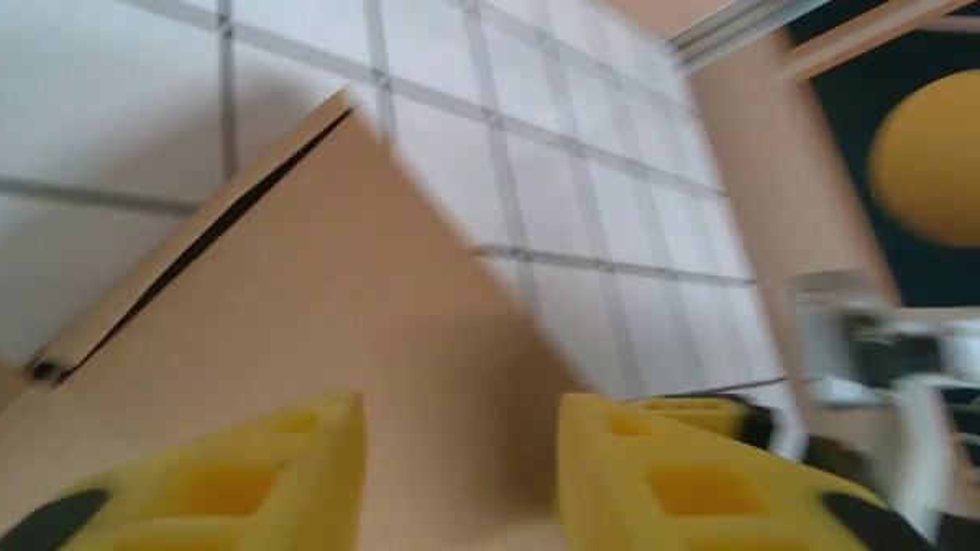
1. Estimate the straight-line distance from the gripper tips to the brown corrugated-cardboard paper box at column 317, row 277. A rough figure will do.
I'd put it at 15 cm.
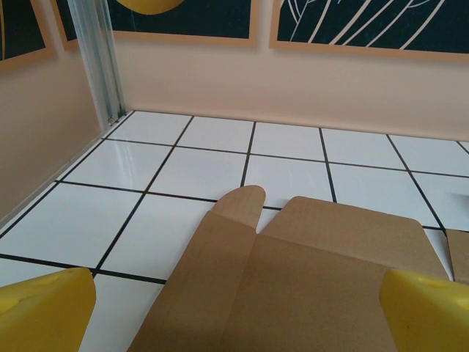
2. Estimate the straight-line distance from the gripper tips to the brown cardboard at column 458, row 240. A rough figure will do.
I'd put it at 27 cm.
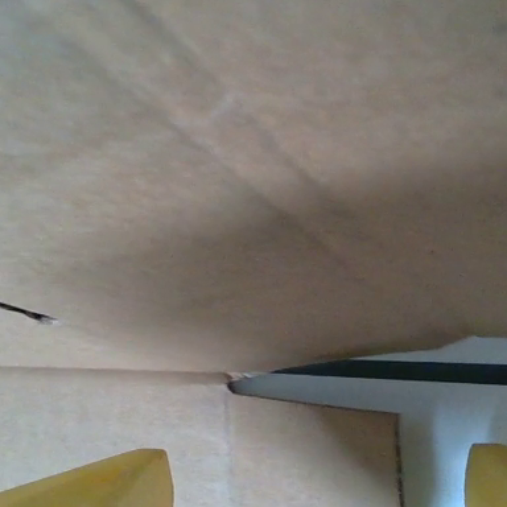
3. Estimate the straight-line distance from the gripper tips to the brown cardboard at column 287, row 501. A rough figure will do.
I'd put it at 4 cm.
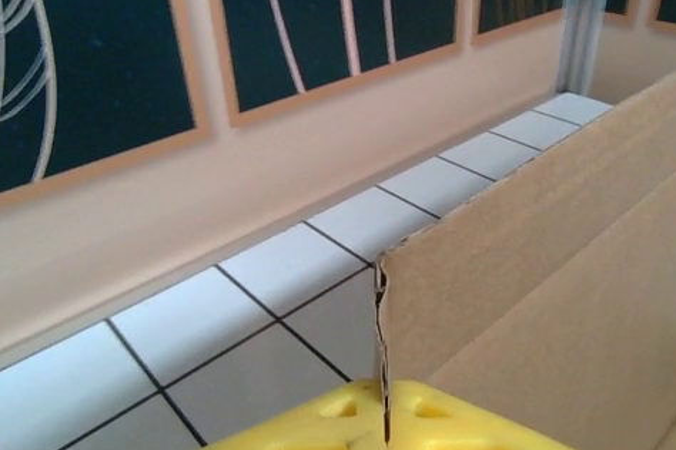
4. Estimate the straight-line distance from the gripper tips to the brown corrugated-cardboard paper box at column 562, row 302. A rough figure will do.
I'd put it at 9 cm.
